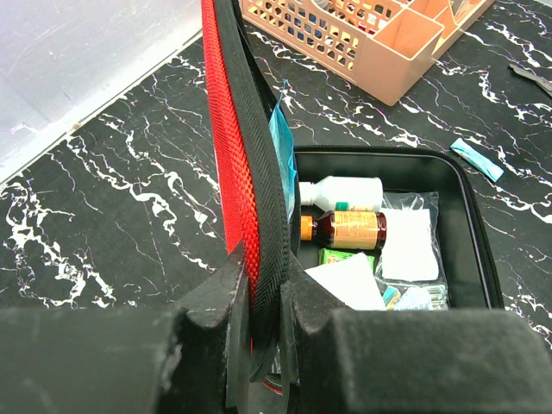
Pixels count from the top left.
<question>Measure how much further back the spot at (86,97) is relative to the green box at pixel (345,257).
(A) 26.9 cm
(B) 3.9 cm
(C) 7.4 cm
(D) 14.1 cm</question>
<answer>(D)</answer>
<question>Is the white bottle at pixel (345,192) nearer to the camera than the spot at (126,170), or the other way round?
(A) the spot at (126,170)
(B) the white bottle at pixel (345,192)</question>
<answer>(B)</answer>
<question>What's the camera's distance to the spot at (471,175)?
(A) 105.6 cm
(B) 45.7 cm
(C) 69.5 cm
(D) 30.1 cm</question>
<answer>(B)</answer>
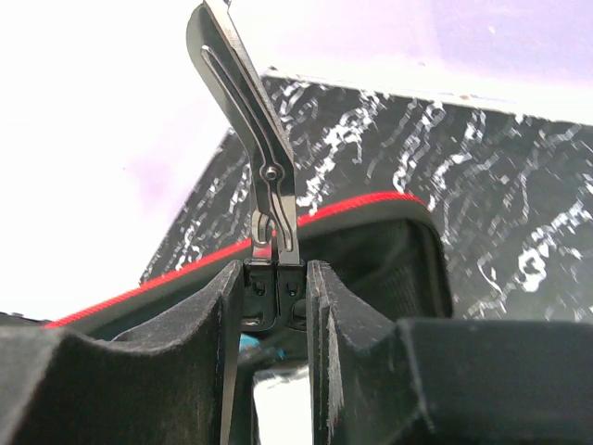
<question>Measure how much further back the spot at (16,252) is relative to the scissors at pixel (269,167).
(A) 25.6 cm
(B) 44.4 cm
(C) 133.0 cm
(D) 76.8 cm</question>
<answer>(B)</answer>
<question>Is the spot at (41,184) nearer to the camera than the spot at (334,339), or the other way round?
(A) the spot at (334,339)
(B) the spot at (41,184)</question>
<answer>(A)</answer>
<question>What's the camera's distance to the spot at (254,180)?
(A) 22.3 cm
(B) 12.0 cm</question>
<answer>(B)</answer>
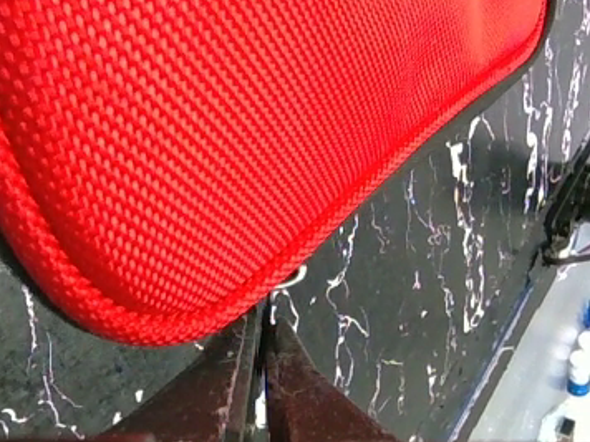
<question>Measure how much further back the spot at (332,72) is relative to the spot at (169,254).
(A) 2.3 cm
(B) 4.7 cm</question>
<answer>(A)</answer>
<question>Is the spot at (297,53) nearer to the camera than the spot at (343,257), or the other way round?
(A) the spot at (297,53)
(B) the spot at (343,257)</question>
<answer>(A)</answer>
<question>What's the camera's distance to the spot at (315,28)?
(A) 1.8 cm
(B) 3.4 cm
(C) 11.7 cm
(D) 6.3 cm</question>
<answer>(C)</answer>
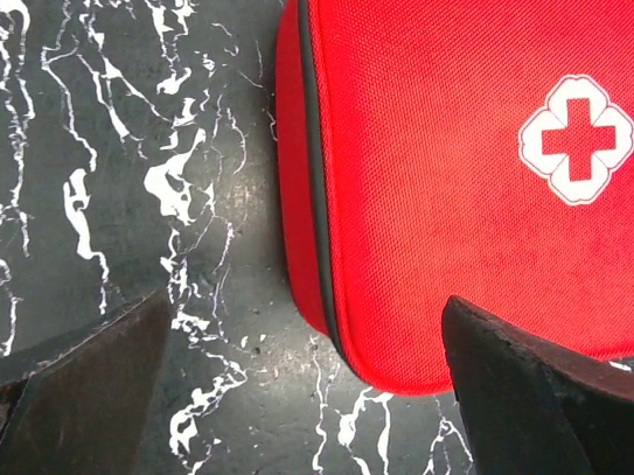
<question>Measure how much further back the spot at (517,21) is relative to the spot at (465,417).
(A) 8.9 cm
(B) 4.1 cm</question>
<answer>(A)</answer>
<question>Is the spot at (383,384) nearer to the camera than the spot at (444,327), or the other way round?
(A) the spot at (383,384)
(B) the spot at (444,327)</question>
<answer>(B)</answer>
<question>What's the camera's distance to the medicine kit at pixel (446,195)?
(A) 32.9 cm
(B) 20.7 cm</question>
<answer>(B)</answer>
